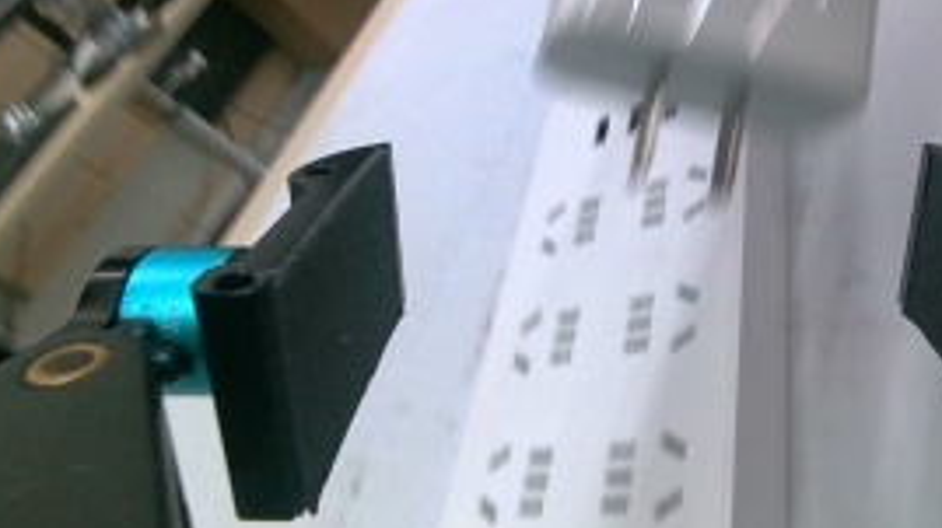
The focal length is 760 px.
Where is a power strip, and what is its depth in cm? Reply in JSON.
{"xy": [618, 501], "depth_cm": 17.7}
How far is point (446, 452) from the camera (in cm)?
25.9
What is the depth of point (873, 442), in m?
0.183
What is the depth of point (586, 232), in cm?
24.4
